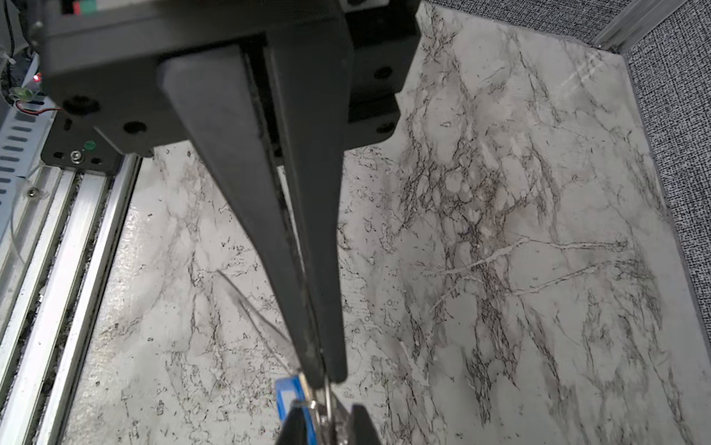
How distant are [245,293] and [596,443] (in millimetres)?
399

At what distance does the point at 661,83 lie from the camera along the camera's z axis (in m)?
0.642

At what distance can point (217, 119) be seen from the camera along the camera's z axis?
0.082 meters

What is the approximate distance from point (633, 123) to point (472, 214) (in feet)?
1.161

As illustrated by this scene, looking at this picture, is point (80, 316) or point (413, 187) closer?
point (80, 316)

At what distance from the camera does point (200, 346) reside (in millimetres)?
343

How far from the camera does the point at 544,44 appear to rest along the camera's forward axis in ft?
2.067

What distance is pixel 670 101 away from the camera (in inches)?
24.61

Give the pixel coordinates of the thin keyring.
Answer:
(329, 411)

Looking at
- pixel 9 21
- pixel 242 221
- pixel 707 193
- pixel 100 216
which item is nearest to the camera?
pixel 242 221

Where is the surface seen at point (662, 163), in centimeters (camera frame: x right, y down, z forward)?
(47.7, -8.8, 61.8)

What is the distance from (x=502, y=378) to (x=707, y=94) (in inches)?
20.12

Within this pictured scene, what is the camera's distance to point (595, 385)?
0.443 m

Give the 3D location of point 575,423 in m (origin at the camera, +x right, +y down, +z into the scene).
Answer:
(0.233, 0.200, 0.421)

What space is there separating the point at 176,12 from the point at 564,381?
0.491 m

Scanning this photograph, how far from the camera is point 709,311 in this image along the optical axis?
0.539 meters

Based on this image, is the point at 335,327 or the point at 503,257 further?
the point at 503,257

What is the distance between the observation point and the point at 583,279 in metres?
0.489
